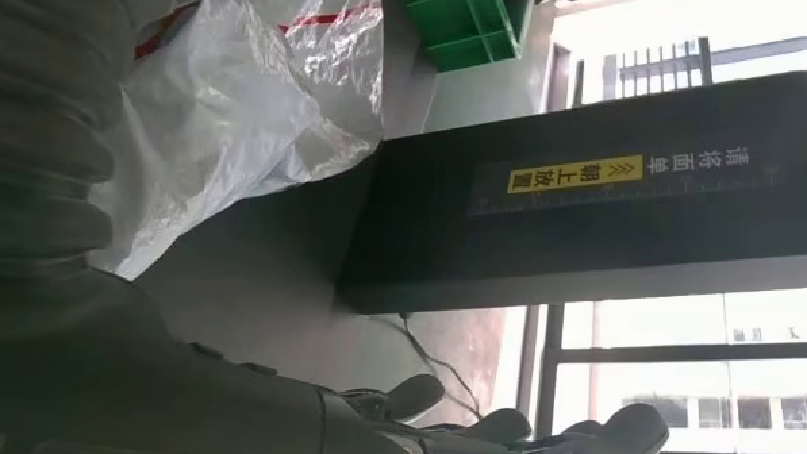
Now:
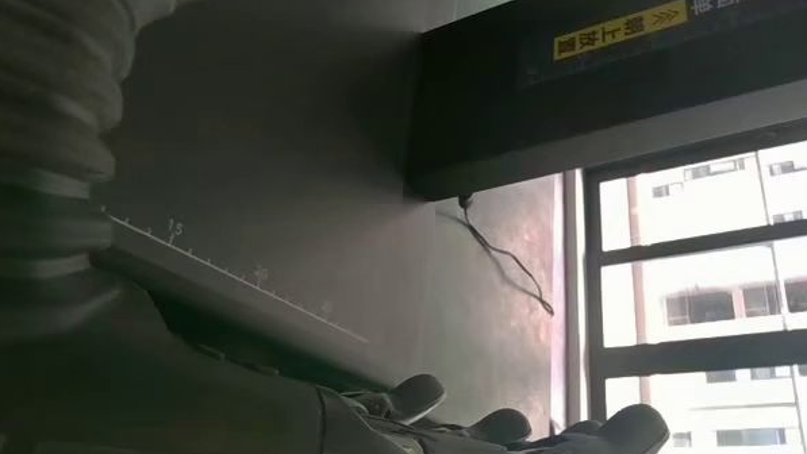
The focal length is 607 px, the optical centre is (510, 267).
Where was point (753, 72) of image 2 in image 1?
[700, 242]
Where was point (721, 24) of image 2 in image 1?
[674, 188]
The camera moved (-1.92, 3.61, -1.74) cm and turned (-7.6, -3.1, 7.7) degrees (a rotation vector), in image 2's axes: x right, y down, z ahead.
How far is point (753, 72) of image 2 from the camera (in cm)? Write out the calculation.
In image 1: (700, 242)
Lens distortion: small
Corrected for the turn = (700, 242) rotated by (7.6, 3.1, -7.7) degrees = (730, 131)
Disparity in y = 131 - 72 = 59 px
Pixels from centre = 131 - 267 = -136 px
Depth = (focal length × move down - pixels from centre × move ahead) / disparity = (607 × 3.61 - (-136) × (-1.74)) / 59 = (2191.27 - 236.64) / 59 = 1954.63 / 59 = 33.1 cm
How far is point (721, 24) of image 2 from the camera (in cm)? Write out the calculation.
In image 1: (674, 188)
Lens distortion: small
Corrected for the turn = (674, 188) rotated by (7.6, 3.1, -7.7) degrees = (697, 78)
Disparity in y = 78 - 24 = 54 px
Pixels from centre = 78 - 267 = -189 px
Depth = (focal length × move down - pixels from centre × move ahead) / disparity = (607 × 3.61 - (-189) × (-1.74)) / 54 = (2191.27 - 328.86) / 54 = 1862.41 / 54 = 34.5 cm
